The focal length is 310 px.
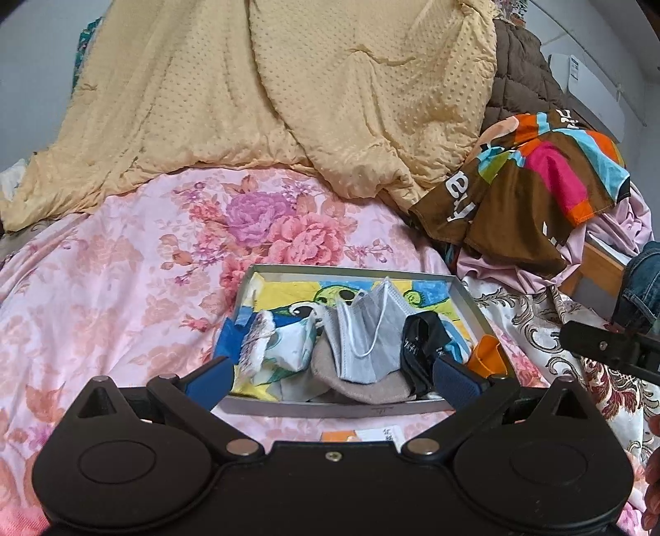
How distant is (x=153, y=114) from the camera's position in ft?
1.75

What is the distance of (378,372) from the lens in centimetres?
30.1

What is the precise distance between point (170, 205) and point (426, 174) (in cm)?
53.0

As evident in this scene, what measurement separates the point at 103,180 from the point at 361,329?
59.5 cm

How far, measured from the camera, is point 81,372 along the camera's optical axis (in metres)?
0.23

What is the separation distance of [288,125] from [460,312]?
1.772 ft

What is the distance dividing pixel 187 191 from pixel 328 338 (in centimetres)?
42.3

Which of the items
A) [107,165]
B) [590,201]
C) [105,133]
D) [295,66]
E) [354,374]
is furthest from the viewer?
[295,66]

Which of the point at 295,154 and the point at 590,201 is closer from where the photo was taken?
the point at 590,201

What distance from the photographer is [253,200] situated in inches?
22.22

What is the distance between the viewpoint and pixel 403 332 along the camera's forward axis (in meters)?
0.32

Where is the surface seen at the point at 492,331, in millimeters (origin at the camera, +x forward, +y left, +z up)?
(408, -232, -67)

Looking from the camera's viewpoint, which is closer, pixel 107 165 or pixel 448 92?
pixel 107 165

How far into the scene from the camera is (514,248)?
475 mm

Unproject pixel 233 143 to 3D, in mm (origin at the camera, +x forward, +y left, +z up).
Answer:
(563, 207, 291)

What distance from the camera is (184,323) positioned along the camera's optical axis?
1.133ft

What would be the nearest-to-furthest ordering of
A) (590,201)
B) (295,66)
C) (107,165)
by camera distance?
(590,201), (107,165), (295,66)

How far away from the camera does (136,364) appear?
0.27 meters

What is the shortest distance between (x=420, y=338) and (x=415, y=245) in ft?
1.16

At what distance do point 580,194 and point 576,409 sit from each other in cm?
55.2

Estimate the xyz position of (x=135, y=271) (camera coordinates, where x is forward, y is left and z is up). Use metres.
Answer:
(0.384, 0.291, 0.020)

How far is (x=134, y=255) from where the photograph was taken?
1.298 ft

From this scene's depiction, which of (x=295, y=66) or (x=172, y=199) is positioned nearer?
(x=172, y=199)
